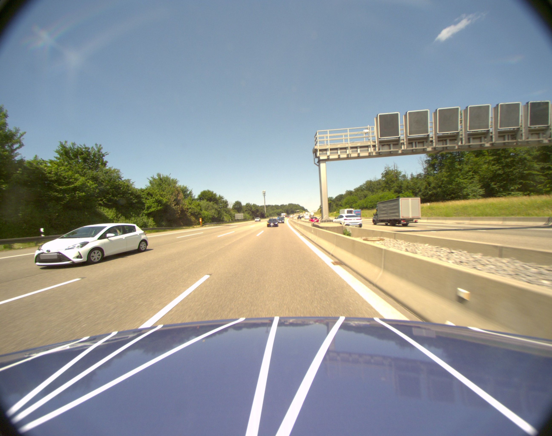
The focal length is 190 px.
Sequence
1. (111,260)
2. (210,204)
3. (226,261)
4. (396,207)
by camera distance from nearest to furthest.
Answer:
(226,261) → (111,260) → (396,207) → (210,204)

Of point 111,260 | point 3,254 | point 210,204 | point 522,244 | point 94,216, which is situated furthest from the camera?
point 210,204

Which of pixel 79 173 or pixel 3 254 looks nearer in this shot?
pixel 3 254

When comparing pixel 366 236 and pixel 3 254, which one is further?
pixel 3 254

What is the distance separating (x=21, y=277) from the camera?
619 cm

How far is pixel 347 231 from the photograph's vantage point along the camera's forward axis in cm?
1250

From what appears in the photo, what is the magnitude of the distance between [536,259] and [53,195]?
3403 cm

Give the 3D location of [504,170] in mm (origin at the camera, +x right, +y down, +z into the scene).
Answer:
(56291, -12212, 48004)

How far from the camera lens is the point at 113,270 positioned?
667 cm

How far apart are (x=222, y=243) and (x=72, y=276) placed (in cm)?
740

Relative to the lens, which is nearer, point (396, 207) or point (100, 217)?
point (396, 207)

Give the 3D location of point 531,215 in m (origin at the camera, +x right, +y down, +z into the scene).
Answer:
(28.76, -0.56, 21.97)

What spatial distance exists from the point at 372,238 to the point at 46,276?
12.3m

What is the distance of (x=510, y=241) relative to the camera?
10.0m

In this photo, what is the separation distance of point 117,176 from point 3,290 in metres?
38.9

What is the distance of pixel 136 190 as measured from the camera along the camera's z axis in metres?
33.0

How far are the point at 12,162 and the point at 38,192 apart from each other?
10.0 feet

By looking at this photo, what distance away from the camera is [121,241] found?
849cm

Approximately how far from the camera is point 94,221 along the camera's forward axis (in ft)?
80.6

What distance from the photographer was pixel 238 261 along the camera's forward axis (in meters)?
7.57

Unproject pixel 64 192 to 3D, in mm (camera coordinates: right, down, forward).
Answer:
(-25153, -3241, 22948)

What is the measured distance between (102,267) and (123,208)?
29867 millimetres

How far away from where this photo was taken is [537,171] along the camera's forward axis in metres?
47.2
